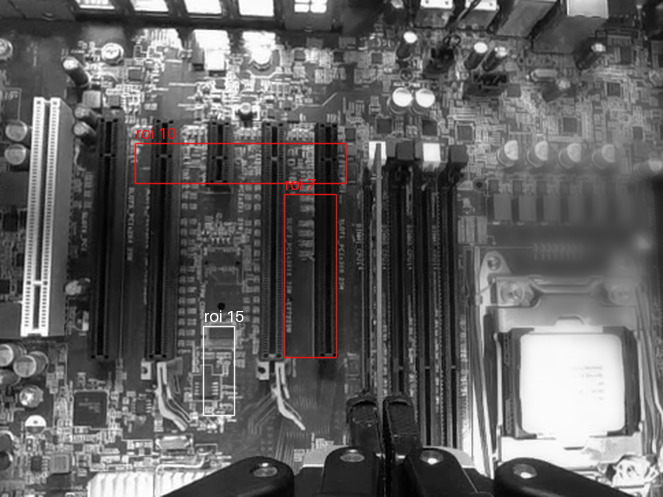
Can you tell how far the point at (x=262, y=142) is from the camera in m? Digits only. 0.207
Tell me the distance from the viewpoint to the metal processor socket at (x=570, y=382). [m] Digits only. 0.206
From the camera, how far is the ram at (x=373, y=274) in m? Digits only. 0.208
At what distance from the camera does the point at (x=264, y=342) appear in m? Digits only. 0.198
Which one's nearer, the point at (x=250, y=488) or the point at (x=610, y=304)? point at (x=250, y=488)
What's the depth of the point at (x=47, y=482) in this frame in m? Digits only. 0.192
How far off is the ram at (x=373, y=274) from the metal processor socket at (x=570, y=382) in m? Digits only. 0.088
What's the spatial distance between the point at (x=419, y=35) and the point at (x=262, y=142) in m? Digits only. 0.081
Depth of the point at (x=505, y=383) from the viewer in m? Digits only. 0.206
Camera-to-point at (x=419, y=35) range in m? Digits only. 0.226
